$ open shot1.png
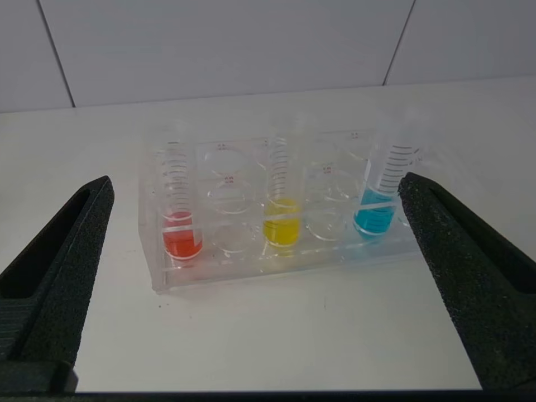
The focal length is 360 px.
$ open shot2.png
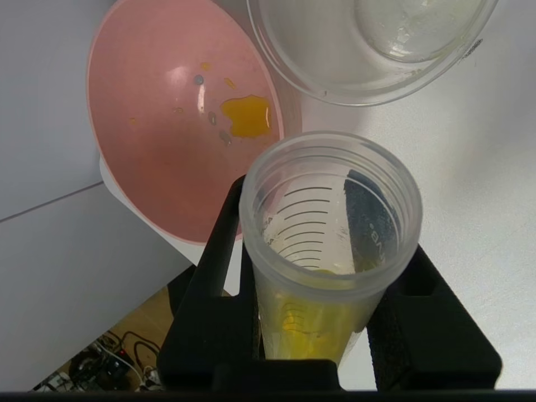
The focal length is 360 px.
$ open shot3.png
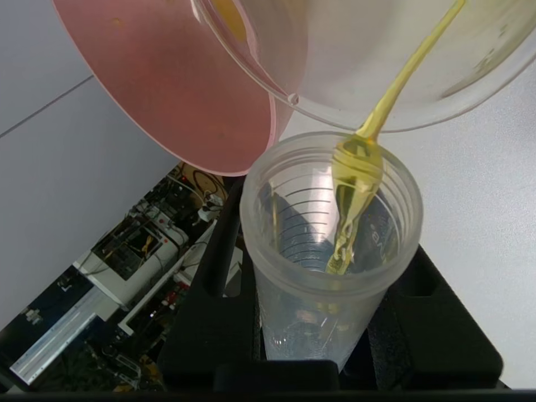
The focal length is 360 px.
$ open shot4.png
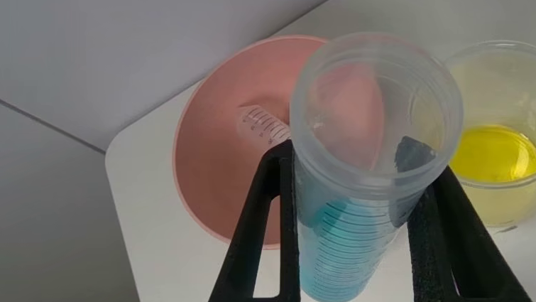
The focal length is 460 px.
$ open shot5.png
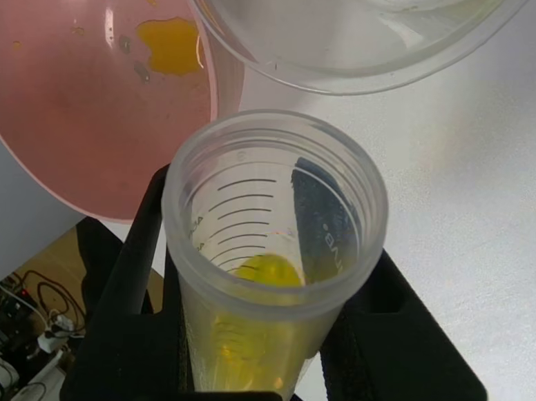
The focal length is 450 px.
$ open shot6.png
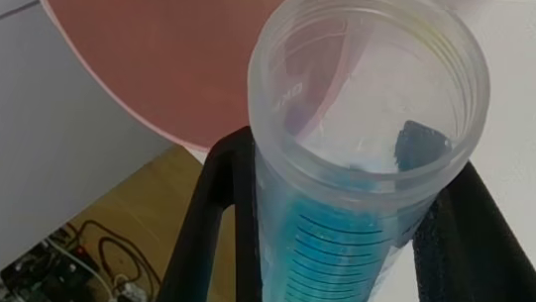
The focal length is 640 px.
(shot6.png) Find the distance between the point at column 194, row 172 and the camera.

1765 mm

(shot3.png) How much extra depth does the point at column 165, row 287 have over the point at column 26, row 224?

2180 mm

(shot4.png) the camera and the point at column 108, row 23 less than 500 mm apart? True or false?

true

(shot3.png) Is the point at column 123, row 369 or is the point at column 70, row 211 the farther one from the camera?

the point at column 123, row 369

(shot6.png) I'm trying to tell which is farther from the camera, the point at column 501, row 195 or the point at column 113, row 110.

the point at column 113, row 110

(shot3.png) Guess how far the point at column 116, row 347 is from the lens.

2537 mm

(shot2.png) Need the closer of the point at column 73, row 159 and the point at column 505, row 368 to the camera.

the point at column 505, row 368

